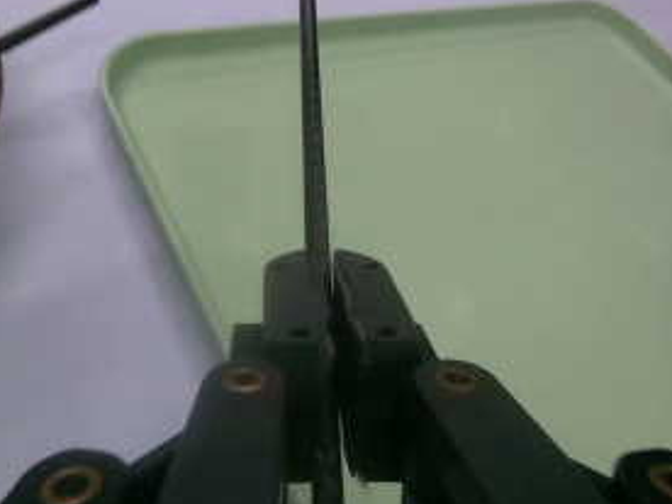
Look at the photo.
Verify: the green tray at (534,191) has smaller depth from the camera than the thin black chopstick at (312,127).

nope

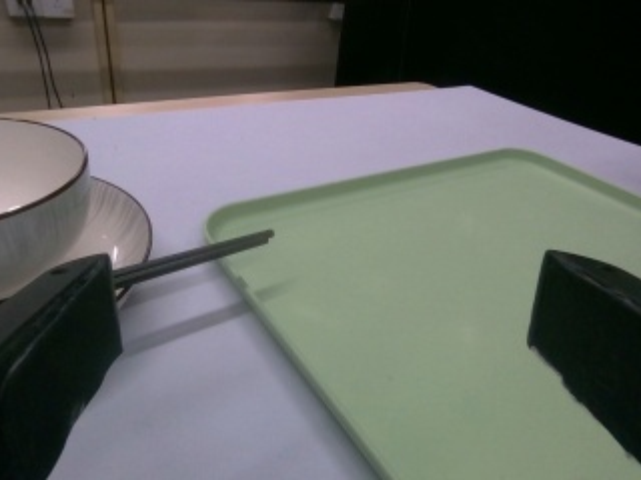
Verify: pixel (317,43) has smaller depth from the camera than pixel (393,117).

nope

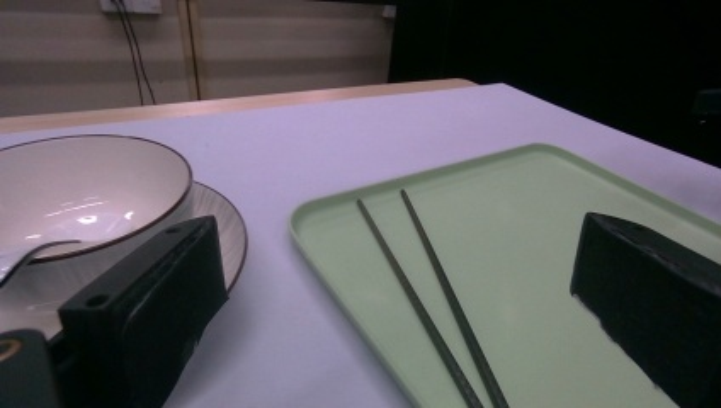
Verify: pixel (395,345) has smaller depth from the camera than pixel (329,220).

yep

